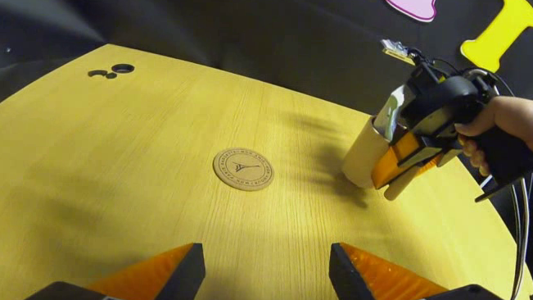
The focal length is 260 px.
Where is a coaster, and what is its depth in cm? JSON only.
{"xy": [243, 169], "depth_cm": 36.8}
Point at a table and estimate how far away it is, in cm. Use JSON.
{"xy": [75, 176], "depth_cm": 24.8}
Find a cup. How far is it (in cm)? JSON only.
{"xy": [362, 153], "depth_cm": 35.1}
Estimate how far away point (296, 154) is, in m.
0.45
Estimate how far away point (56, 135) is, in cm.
28.5
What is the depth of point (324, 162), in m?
0.45
